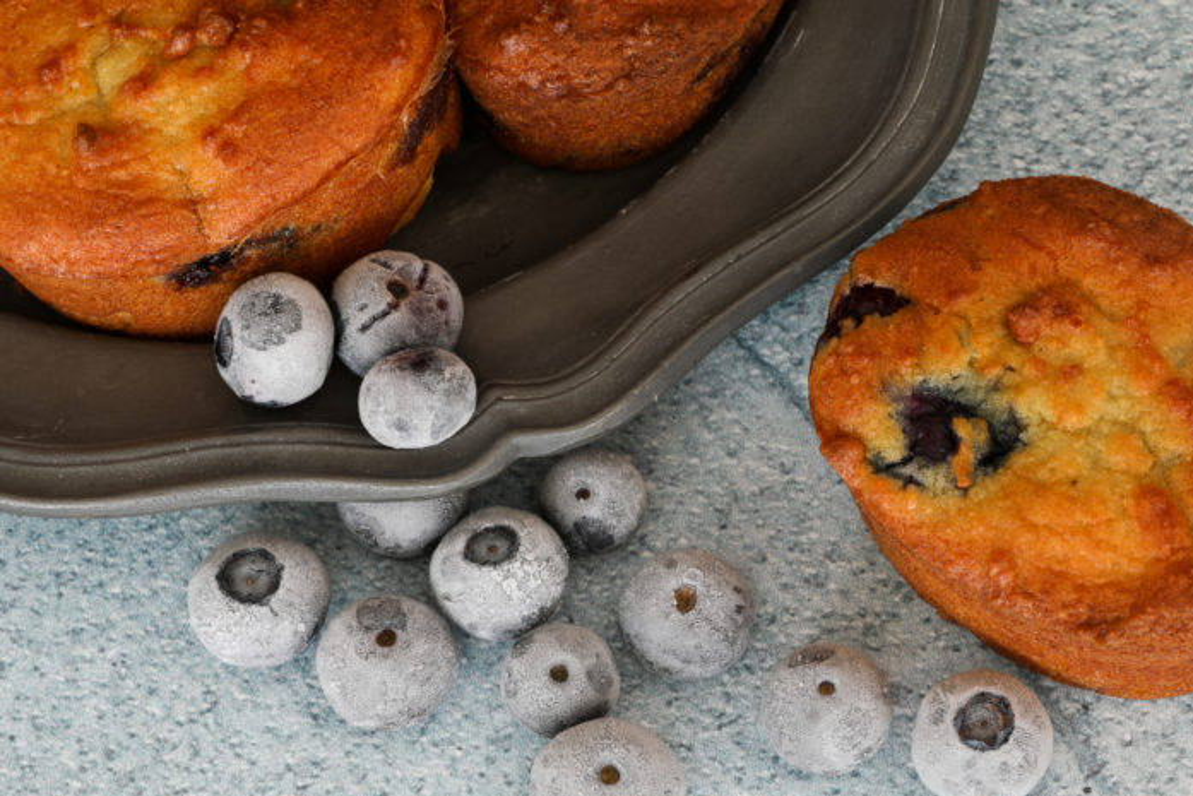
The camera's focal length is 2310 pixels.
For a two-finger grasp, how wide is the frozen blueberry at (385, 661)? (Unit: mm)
16 millimeters.
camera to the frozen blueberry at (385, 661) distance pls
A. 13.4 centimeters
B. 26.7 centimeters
B
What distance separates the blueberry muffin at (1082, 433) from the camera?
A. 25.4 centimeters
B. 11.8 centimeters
A
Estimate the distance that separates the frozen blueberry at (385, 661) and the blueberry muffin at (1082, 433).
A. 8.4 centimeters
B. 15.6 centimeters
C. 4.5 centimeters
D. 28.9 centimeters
A
